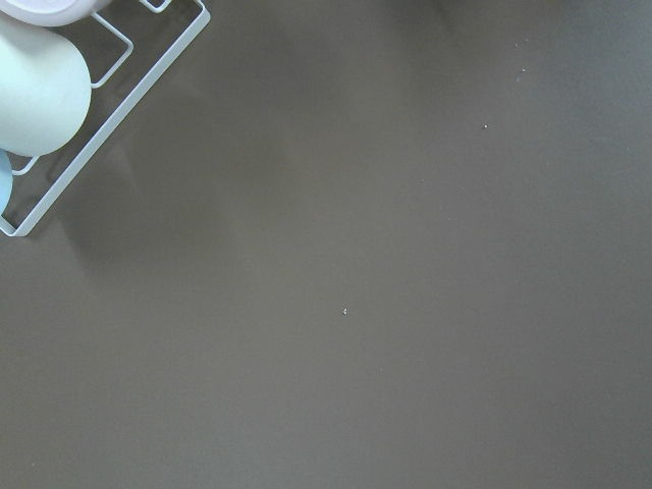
**Question:** distance camera pixel (89, 351)
[centimeters] Reply in plain English.
**Answer:** From the viewpoint of this photo, pixel (89, 351) is 37.7 centimetres away.

**Question:** I want to know how far pixel (250, 380) is from the camera. [centimeters] Reply in plain English.
**Answer:** From where the picture was taken, pixel (250, 380) is about 37.0 centimetres away.

**Question:** need distance pixel (583, 468) to pixel (486, 412)
[centimeters] Reply in plain English.
**Answer:** The segment joining pixel (583, 468) and pixel (486, 412) has a length of 8.4 centimetres.

**Question:** Along the viewing direction, how far away is pixel (229, 113)? [centimeters] Reply in plain English.
**Answer:** From the look of it, pixel (229, 113) is 36.4 centimetres from the camera.

**Question:** Please tell me the depth of pixel (583, 468) as seen from the camera. [centimeters] Reply in plain English.
**Answer:** In this image, the depth of pixel (583, 468) is roughly 35.7 centimetres.

**Question:** Can you tell how far pixel (563, 344) is from the camera? [centimeters] Reply in plain English.
**Answer:** Relative to the camera, pixel (563, 344) sits at a depth of 35.5 centimetres.

